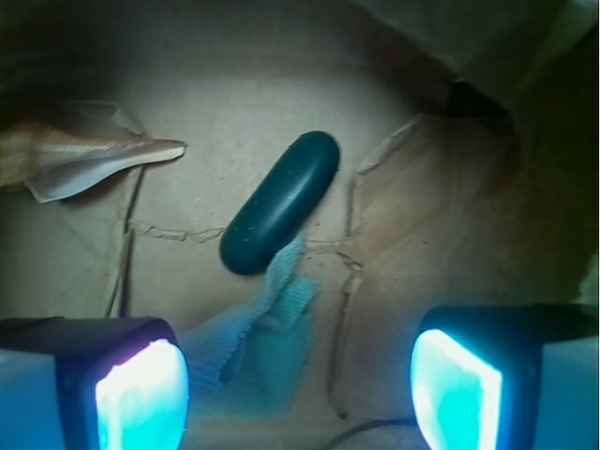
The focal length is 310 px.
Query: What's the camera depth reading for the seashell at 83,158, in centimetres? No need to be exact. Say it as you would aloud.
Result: twelve centimetres
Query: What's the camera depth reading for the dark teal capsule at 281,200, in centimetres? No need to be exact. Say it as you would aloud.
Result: thirteen centimetres
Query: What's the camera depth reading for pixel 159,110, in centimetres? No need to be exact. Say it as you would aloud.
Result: fourteen centimetres
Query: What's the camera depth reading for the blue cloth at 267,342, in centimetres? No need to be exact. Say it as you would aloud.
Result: thirteen centimetres
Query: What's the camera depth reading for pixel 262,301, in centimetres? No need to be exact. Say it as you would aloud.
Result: thirteen centimetres
